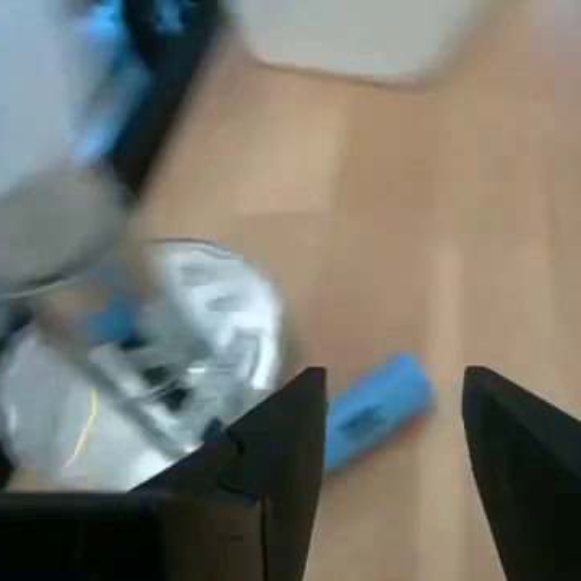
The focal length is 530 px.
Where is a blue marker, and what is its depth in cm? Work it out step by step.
Pixel: (374, 413)
Edges: (351, 385), (389, 437)
Span in pixels = sqrt((389 - 351)^2 + (437 - 385)^2) = 64 px
Physical span: about 2.0 cm
Depth = focal length * physical span / span in pixels = 530 * 2.0 / 64 = 16.6 cm
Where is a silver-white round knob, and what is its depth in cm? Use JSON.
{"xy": [145, 382], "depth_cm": 16.3}
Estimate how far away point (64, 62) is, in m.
0.098
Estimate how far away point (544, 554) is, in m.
0.071
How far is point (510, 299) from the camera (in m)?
0.187
